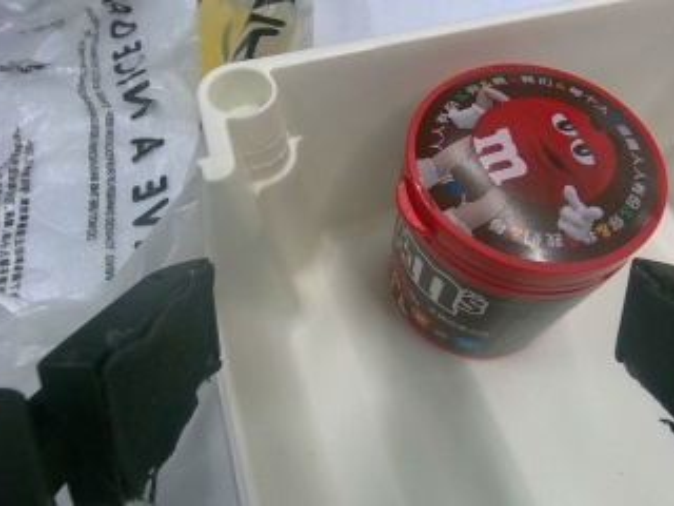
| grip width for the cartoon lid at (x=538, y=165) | 6.1 cm |
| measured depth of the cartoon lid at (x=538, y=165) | 10.8 cm |
